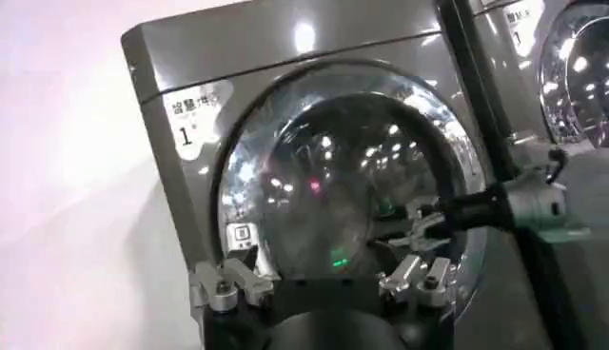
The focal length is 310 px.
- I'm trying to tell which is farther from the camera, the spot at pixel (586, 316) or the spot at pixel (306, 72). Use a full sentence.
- Of the spot at pixel (586, 316) and the spot at pixel (306, 72), the camera is farther from the spot at pixel (586, 316).
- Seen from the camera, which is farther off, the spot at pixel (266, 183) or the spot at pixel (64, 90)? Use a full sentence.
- For the spot at pixel (266, 183) versus the spot at pixel (64, 90), the deeper object is the spot at pixel (64, 90).
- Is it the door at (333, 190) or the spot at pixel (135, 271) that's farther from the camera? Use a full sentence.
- Between the door at (333, 190) and the spot at pixel (135, 271), the more distant from the lens is the spot at pixel (135, 271).
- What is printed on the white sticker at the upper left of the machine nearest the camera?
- Chinese characters and a number 1
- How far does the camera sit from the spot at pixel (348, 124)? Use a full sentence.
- The range from the camera to the spot at pixel (348, 124) is 0.600 m.
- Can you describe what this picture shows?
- A robot's gripper is in front of a grey front-loading machine, like a washer or dryer, with a round glossy door, while another robotic arm reaches in from the right and part of a second machine is visible.
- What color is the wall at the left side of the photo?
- White
